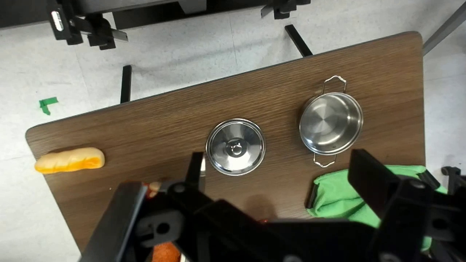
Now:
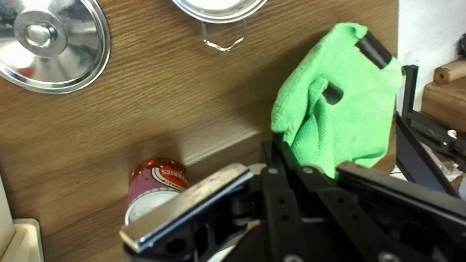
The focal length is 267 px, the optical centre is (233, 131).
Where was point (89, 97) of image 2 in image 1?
[244, 178]
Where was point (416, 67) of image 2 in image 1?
[459, 170]
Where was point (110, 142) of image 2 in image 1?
[247, 204]
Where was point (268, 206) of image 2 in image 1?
on the gripper
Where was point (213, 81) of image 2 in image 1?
[310, 178]
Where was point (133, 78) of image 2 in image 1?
[269, 172]
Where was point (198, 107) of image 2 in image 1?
[298, 191]
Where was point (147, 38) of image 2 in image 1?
[282, 154]
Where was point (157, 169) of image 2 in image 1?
hidden
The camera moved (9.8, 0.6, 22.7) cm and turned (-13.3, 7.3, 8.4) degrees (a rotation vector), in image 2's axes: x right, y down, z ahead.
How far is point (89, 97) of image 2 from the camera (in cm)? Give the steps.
Match in image 1: (244, 178)
Lens distortion: small
Without the rotation = (244, 178) rotated by (13.3, -7.3, -8.4) degrees = (212, 116)
Shift in x = 212 − 89 = 123 px
Pixels from centre = 212 − 233 = -21 px
Depth = (focal length × move right − pixels from centre × move ahead) ÷ shift = (267 × 9.8 − (-21) × 22.7) ÷ 123 = (2616.6 − (-476.7)) ÷ 123 = 3093.3 ÷ 123 = 25.1 cm
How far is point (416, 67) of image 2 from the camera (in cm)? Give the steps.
Match in image 1: (459, 170)
Lens distortion: small
Without the rotation = (459, 170) rotated by (13.3, -7.3, -8.4) degrees = (406, 79)
Shift in y = 79 − 67 = 12 px
Pixels from centre = 79 − 131 = -52 px
Depth = (focal length × move down − pixels from centre × move ahead) ÷ shift = (267 × 0.6 − (-52) × 22.7) ÷ 12 = (160.2 − (-1180.4)) ÷ 12 = 1340.6 ÷ 12 = 111.7 cm
